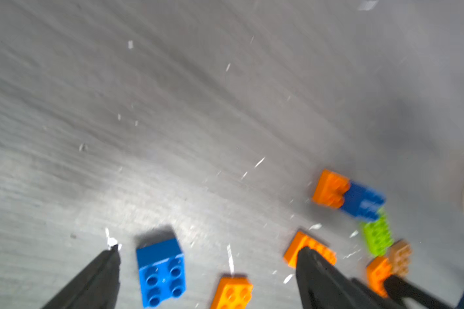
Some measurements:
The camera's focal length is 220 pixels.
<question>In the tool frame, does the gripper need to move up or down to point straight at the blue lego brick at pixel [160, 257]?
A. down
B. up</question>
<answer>A</answer>
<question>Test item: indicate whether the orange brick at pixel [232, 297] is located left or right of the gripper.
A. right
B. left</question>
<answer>A</answer>
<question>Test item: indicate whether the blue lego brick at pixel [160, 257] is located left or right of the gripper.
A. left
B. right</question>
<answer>A</answer>
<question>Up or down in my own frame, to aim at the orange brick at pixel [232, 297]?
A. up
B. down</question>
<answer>B</answer>
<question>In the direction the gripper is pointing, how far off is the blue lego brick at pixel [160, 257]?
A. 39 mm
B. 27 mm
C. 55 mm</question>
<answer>A</answer>
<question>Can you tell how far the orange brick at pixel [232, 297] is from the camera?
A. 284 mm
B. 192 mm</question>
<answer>B</answer>
